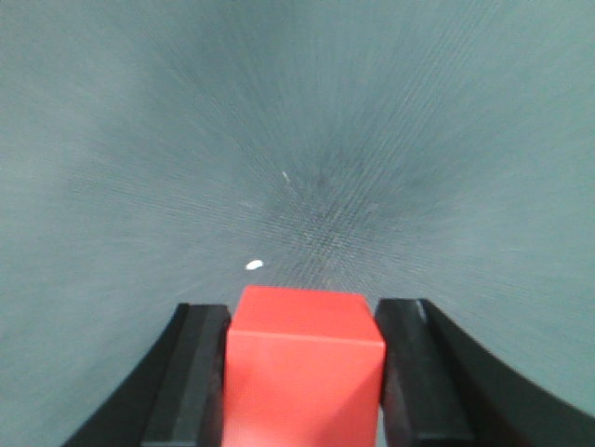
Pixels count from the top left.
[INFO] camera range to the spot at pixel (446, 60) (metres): 0.184
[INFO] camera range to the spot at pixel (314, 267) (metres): 0.184
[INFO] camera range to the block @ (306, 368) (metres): 0.098
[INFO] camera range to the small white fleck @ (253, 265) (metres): 0.184
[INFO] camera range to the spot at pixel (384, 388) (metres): 0.097
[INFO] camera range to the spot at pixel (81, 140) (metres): 0.184
